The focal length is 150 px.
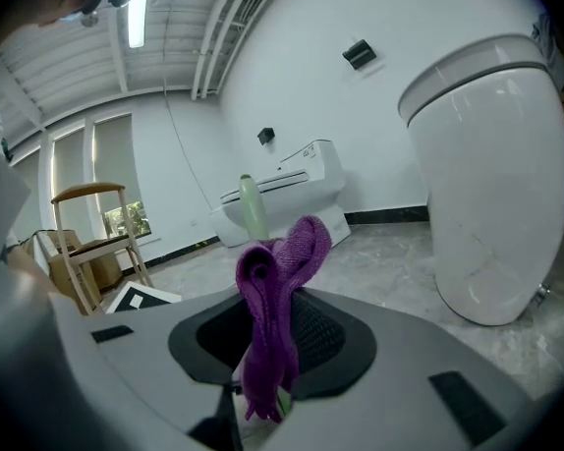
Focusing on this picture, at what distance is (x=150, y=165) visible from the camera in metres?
1.579

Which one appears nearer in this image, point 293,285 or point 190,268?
point 293,285

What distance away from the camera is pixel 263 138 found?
138.3 cm

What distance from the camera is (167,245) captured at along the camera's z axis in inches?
68.40

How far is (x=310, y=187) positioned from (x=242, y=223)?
35.9cm

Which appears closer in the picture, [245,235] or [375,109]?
[375,109]

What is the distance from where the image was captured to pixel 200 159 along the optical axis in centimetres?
195.9

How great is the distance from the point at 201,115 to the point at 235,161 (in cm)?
101.9

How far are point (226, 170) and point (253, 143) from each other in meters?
0.717

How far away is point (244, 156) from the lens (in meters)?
1.953

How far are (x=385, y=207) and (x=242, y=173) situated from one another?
1965mm

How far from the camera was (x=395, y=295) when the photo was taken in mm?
347

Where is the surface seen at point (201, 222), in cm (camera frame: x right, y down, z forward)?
(-116.4, -3.5, 199.6)

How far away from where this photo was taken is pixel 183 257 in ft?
5.523

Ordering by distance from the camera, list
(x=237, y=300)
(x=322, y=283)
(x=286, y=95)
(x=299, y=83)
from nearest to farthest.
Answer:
(x=237, y=300) < (x=322, y=283) < (x=299, y=83) < (x=286, y=95)

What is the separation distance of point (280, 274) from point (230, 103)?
2.606 meters

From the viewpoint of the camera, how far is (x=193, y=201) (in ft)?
6.313

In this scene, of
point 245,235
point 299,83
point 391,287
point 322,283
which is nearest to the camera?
point 391,287

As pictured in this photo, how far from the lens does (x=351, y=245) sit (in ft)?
2.486

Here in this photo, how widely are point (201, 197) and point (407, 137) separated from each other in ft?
7.633

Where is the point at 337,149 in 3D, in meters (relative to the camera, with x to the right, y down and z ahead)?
(0.396, -0.532, 0.942)

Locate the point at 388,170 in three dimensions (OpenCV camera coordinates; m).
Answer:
(0.635, -0.319, 0.740)

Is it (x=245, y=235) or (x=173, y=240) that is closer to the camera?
(x=245, y=235)
